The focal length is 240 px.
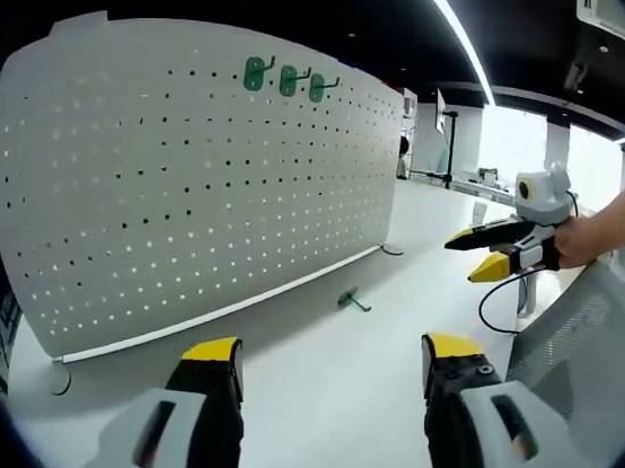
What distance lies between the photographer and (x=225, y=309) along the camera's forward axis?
315 millimetres

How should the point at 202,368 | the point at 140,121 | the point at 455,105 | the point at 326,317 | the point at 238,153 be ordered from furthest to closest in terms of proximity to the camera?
the point at 455,105 > the point at 326,317 > the point at 238,153 > the point at 140,121 > the point at 202,368

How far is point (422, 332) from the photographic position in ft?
0.96

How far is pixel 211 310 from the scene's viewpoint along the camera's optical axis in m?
0.30

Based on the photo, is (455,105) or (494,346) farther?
(455,105)

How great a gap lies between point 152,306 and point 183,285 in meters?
0.05

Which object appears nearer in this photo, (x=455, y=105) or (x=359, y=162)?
(x=359, y=162)

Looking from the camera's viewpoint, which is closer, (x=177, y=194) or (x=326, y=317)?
(x=177, y=194)

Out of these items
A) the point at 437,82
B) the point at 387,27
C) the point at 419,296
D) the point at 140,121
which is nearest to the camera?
the point at 140,121

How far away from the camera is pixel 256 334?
0.29 metres

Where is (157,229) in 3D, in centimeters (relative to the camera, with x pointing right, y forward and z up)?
(-17.0, 22.2, 0.4)

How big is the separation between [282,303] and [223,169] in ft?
0.70

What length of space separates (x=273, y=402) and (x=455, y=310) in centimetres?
31.4

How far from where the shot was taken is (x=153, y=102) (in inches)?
6.82

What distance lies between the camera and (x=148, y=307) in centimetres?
23.2

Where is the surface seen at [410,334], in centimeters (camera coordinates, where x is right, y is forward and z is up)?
(13.3, 29.2, -14.1)

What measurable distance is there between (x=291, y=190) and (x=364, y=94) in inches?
8.94

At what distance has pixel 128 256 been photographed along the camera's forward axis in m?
0.20

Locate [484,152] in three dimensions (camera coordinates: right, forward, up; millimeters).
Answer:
(3998, 4288, 1901)

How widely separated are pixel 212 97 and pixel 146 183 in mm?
115

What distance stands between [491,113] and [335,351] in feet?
20.91

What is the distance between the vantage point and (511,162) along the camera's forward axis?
389.8cm

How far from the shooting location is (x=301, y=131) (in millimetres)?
311
